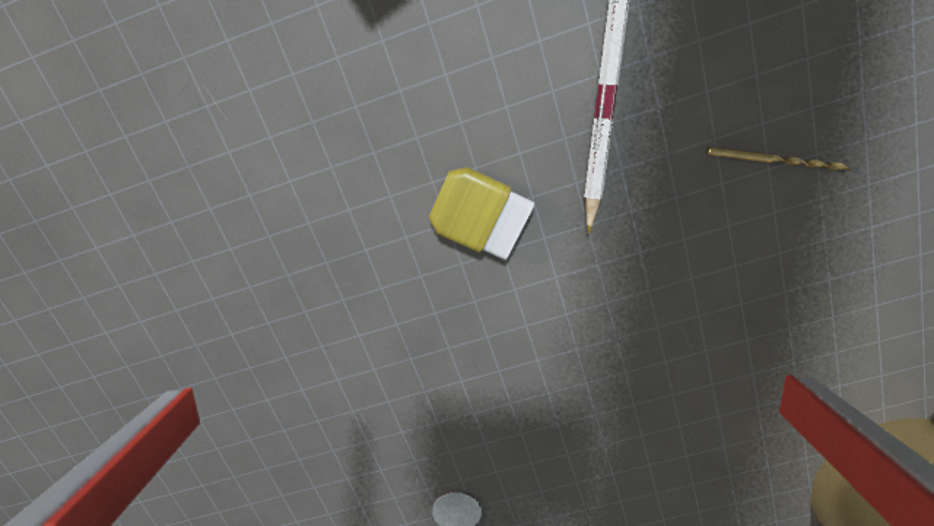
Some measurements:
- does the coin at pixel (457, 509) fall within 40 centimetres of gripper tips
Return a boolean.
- true
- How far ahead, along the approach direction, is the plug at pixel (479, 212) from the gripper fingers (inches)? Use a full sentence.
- Projected onto the approach axis, the distance from the fingertips to the plug at pixel (479, 212) comes to 4.4 inches.
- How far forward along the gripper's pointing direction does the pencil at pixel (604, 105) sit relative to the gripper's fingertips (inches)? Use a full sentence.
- Looking down the gripper's axis, the fingertips are behind the pencil at pixel (604, 105) by 4.5 inches.
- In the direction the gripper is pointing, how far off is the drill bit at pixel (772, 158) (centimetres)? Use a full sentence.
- In the pointing direction, the distance still to close between the jaws and the drill bit at pixel (772, 158) is 11.8 centimetres.
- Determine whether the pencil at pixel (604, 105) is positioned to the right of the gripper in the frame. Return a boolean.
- true
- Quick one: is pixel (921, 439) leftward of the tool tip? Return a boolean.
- false
